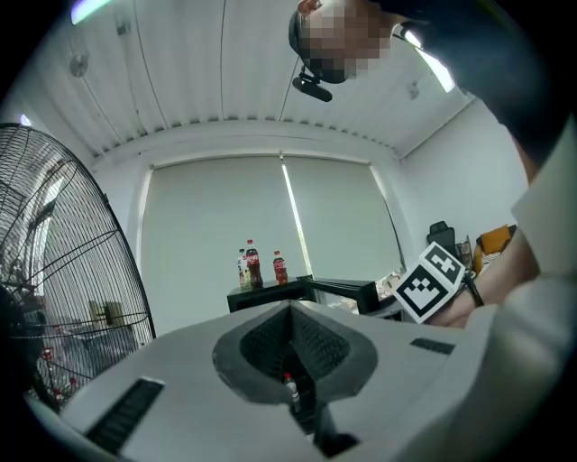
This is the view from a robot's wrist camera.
- Find the real distance, not the image one, between pixel x=258, y=123 and pixel x=216, y=131.
A: 0.54 m
B: 0.12 m
C: 0.25 m
- A
- Which is closer to the camera if you compare pixel x=356, y=274 and pixel x=291, y=157?
A: pixel x=291, y=157
B: pixel x=356, y=274
- B
- How far is pixel x=216, y=131 from where the picture was taken?
A: 0.68 m
B: 1.32 m
- B
- what is the distance from camera to pixel x=272, y=158 minus the distance to pixel x=220, y=233
A: 4.13 m
B: 0.39 m
C: 0.86 m
D: 1.88 m
- B
- Please tell me the depth of pixel x=282, y=163 as seen from the camera.
A: 3.70 m
B: 2.51 m
C: 1.15 m
D: 1.70 m
- D
- What's the z-distance of pixel x=258, y=123 from the camera?
A: 1.46 m
B: 0.36 m
C: 0.18 m
D: 0.72 m
- A
